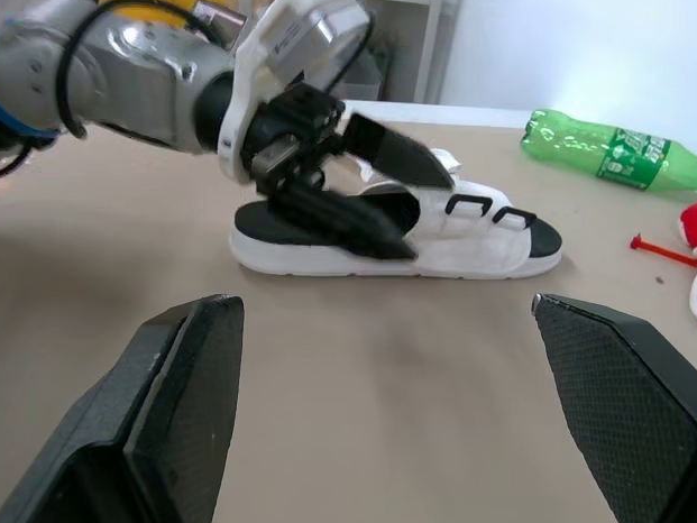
Which is closer: the spot at (290, 135), the spot at (668, 271)? -> The spot at (290, 135)
The spot at (290, 135) is how far from the spot at (234, 352)? [m] -> 0.155 m
Give an estimate of the distance between the spot at (409, 363) and the spot at (255, 47). [m] -> 0.182 m
Tell me the distance from the viewpoint to the spot at (409, 363). [m] -> 0.253 m
